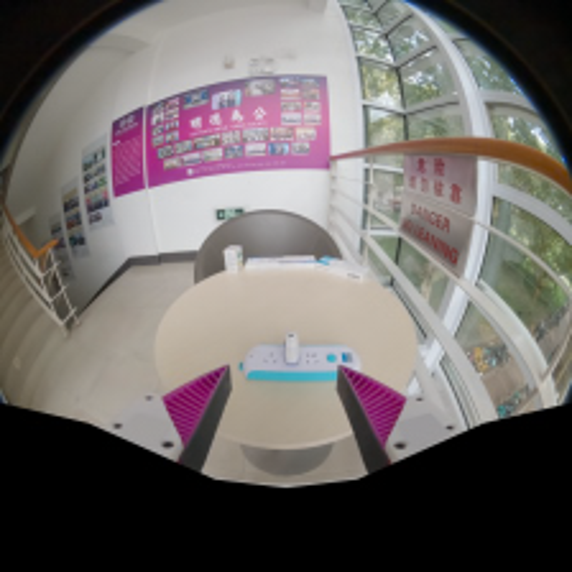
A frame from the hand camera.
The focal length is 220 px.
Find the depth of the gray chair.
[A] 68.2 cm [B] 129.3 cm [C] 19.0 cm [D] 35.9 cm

B

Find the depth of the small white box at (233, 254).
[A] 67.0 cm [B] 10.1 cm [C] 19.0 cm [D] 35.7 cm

A

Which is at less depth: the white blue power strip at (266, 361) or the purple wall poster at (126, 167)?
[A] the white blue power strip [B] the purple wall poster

A

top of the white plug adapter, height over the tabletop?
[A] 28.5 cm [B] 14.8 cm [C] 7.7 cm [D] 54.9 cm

C

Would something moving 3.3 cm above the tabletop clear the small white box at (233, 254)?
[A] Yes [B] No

B

